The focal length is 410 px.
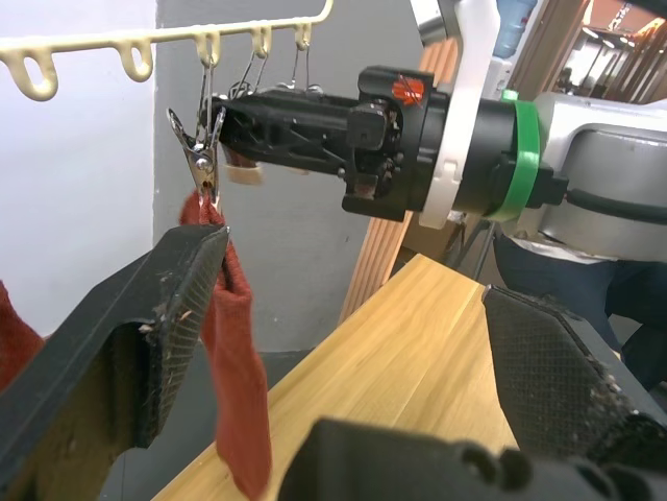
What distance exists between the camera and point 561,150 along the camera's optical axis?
158 millimetres

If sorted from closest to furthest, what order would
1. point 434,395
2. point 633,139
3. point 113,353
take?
point 113,353, point 633,139, point 434,395

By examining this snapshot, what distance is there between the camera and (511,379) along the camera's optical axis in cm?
9.1

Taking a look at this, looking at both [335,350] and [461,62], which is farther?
[335,350]

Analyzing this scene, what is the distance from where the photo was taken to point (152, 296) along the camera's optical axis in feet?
0.220

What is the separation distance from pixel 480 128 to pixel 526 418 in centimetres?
11.3

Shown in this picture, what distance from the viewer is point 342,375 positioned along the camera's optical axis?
396mm

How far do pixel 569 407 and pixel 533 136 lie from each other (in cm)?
11.7

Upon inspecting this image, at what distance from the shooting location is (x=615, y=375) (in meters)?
0.068

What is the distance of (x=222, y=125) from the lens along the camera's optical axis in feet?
0.553

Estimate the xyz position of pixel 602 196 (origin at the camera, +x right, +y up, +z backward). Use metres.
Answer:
(0.104, 0.021, -0.155)

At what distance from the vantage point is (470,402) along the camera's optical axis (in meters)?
0.387

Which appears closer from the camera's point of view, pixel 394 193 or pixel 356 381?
pixel 394 193

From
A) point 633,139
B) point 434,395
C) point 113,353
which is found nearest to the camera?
point 113,353

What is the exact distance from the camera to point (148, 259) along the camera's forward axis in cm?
7.5

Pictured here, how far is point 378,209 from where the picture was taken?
17.7 centimetres

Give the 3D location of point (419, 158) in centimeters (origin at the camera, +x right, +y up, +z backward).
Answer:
(3.4, 3.7, -16.1)

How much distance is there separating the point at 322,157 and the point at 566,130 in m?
0.095

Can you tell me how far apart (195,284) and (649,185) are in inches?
6.46

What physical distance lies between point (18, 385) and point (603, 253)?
19.2 cm

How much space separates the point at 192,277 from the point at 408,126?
0.372 feet

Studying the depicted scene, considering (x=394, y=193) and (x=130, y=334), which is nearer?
(x=130, y=334)

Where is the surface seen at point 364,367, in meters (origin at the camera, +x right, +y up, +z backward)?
(0.033, -0.116, -0.411)
